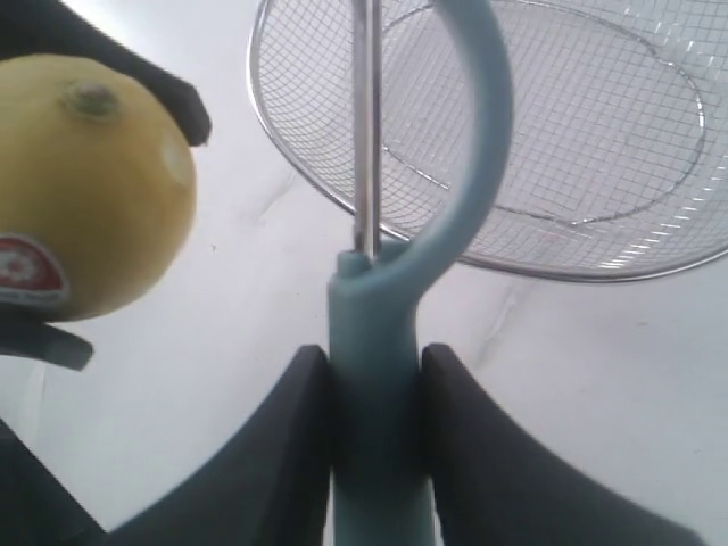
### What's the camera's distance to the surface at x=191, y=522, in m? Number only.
0.061

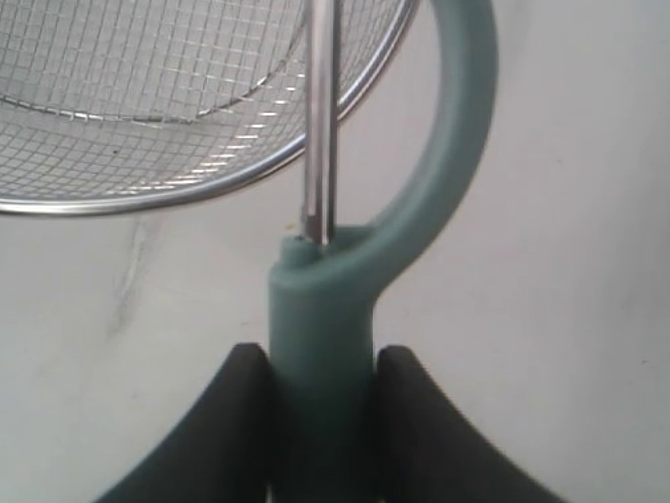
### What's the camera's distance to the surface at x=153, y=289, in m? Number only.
0.272

